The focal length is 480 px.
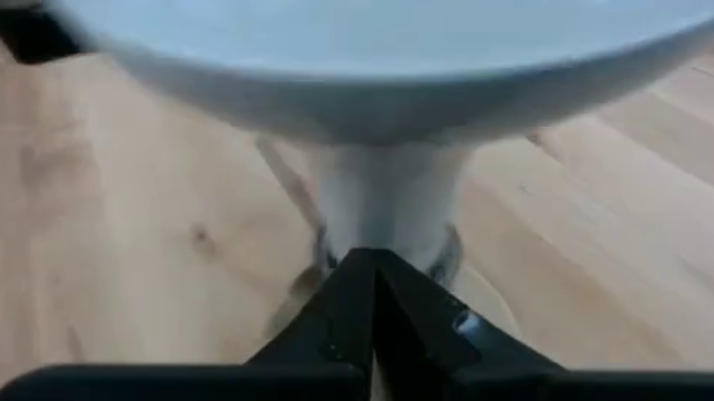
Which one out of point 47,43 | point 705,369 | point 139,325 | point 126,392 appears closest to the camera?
point 126,392

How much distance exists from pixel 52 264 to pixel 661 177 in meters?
0.309

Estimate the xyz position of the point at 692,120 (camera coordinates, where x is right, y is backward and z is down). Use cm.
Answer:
(18.6, -27.6, -4.5)

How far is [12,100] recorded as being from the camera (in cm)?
33.4

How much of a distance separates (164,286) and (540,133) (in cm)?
21.5

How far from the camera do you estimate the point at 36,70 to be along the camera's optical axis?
363 mm

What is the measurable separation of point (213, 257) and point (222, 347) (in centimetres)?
4.8

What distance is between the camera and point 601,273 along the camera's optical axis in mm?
214

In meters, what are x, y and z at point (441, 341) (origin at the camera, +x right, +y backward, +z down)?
(0.011, -0.066, 0.019)

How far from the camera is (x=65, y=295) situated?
219 millimetres

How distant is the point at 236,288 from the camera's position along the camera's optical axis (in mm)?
217

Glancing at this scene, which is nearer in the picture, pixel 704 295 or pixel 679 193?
pixel 704 295

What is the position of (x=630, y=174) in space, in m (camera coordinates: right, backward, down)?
(0.138, -0.251, -0.013)

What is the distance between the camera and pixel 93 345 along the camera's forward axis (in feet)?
0.660

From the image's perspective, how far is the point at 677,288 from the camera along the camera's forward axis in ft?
0.680

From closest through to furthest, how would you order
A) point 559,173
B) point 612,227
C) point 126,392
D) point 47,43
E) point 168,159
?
point 126,392 < point 47,43 < point 612,227 < point 559,173 < point 168,159

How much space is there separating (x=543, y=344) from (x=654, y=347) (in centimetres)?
4.0

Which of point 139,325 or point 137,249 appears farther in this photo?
point 137,249

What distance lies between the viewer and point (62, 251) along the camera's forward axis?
0.779 ft

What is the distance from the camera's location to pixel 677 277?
21.0cm

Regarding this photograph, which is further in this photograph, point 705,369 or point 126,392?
point 705,369

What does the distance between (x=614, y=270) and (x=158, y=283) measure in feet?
0.669

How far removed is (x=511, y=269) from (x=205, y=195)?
16.0cm
